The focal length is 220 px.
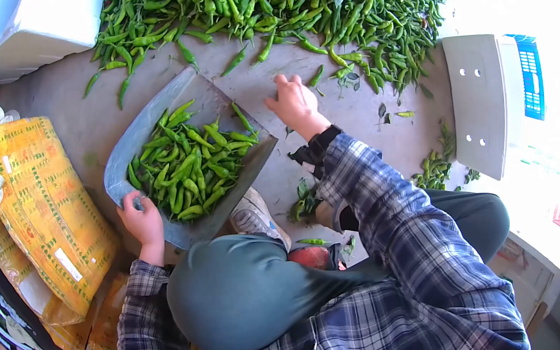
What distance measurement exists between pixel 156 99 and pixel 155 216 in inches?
8.99

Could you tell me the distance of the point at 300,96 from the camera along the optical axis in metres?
0.375

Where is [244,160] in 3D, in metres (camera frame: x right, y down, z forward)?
(-0.086, -0.035, 0.528)

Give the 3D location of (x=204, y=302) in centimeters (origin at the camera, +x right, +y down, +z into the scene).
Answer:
(-5.9, 10.1, 14.6)

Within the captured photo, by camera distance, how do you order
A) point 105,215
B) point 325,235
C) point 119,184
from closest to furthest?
point 119,184
point 105,215
point 325,235

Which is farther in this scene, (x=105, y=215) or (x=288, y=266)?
(x=105, y=215)

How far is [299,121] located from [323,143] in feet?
0.195

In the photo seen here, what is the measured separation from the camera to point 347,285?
31.3 centimetres

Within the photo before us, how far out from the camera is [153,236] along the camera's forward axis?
0.345m

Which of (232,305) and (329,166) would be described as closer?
(232,305)

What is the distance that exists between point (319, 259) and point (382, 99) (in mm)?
490

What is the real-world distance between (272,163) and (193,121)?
217mm

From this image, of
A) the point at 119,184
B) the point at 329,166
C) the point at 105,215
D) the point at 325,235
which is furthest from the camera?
the point at 325,235

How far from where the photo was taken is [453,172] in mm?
749

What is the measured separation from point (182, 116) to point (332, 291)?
17.29 inches

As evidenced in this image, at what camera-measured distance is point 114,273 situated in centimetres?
48.6

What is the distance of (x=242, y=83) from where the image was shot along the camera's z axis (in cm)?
46.1

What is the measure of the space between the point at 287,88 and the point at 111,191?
1.352ft

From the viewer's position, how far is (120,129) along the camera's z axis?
16.65 inches

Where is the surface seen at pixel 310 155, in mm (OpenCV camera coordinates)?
(52, -34, 382)

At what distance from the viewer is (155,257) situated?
0.334 meters

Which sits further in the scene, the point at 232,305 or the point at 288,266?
the point at 288,266

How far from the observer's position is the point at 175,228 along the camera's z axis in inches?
18.04
